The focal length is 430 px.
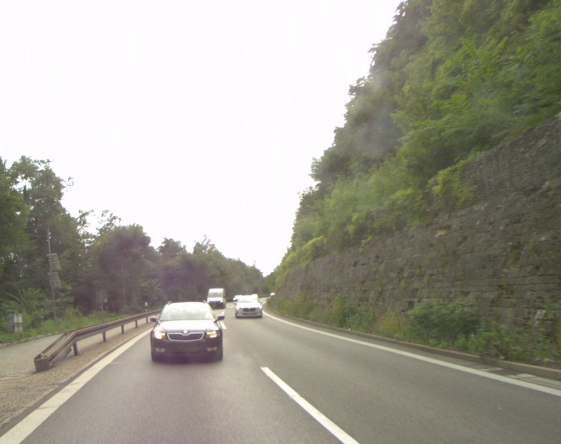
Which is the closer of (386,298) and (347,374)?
(347,374)

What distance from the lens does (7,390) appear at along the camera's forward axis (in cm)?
711

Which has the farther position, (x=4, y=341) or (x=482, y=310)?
(x=4, y=341)

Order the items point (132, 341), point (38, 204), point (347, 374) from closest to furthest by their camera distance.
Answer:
point (347, 374) → point (132, 341) → point (38, 204)

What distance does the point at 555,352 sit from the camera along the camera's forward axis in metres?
9.82

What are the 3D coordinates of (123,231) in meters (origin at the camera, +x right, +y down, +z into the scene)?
(-21.13, 0.90, 55.60)

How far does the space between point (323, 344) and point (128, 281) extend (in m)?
47.3

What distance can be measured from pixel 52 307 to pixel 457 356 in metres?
36.7

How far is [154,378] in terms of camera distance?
8.32 metres

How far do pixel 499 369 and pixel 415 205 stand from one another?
1057cm

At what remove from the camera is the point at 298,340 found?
15.8 meters

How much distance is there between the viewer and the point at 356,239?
24611mm

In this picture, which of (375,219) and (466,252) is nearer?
(466,252)

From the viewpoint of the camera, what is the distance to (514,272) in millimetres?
11873

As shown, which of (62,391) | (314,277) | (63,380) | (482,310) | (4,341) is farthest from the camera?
(314,277)

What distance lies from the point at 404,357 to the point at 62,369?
871cm

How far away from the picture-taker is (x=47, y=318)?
3592cm

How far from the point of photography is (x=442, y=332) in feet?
39.8

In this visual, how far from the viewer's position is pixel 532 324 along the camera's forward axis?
1066cm

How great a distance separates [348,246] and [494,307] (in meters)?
13.9

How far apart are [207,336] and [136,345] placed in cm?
406

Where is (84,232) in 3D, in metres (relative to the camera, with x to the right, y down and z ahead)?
(-31.60, 1.14, 65.04)

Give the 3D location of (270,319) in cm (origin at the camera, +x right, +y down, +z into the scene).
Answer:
(-79, 634, 2836)
